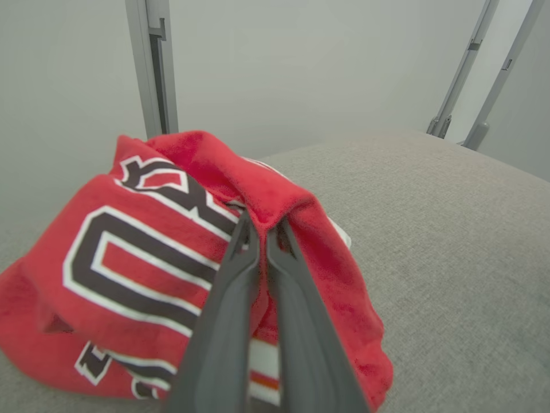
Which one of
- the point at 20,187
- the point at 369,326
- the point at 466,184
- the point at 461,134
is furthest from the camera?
the point at 461,134

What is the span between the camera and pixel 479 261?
0.24m

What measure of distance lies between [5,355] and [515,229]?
42.7cm

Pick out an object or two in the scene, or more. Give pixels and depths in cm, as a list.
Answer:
- garment (133, 269): 8.9 cm

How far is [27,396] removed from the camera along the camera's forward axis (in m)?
0.14

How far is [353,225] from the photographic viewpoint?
266mm

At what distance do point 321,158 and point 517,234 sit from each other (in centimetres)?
23.5

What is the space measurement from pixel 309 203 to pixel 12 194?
0.58 meters

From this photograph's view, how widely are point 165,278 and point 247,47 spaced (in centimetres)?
57.6

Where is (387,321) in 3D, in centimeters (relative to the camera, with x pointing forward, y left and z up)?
(18.8, -7.4, -7.6)

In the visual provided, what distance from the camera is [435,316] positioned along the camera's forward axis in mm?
196

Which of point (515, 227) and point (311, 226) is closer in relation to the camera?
point (311, 226)

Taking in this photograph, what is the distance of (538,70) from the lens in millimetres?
784

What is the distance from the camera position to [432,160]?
40.9cm

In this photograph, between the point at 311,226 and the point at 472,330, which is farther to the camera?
the point at 472,330

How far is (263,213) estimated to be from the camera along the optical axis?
0.10m

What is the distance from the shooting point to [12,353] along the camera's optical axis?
137 mm

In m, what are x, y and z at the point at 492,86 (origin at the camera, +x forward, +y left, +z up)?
(0.903, -0.722, 0.395)
